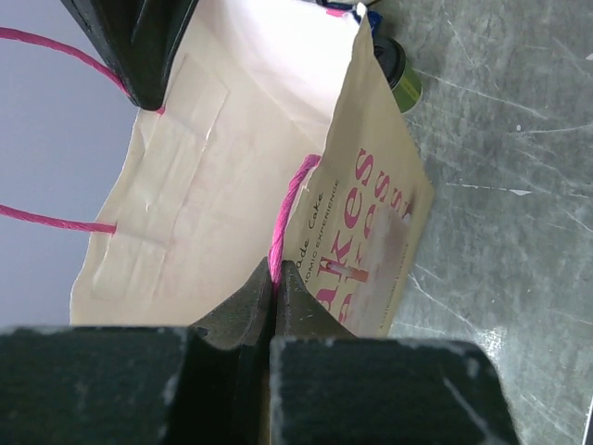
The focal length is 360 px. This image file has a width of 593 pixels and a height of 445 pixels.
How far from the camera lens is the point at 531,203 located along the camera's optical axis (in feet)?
1.522

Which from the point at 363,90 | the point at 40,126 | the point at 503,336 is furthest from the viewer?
the point at 40,126

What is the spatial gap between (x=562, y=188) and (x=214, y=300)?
440mm

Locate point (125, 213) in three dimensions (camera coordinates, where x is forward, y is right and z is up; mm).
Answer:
(203, -95, 6)

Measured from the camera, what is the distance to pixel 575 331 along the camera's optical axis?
0.420 m

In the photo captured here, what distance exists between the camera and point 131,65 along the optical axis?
0.179m

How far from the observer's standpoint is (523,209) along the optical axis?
469mm

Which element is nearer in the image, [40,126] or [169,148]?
[169,148]

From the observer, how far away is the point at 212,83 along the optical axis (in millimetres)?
232

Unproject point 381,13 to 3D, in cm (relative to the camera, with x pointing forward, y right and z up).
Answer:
(64.5, 15.4, 37.9)

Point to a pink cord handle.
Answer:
(285, 205)

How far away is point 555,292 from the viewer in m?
0.437

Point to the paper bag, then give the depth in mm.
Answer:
(232, 158), 263 mm

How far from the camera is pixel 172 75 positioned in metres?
0.207

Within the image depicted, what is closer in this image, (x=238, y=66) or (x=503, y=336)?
(x=238, y=66)

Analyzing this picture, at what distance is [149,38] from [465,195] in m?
0.465

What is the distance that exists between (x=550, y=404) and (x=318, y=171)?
0.467 m

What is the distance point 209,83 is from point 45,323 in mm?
586

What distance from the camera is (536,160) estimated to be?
0.465 m
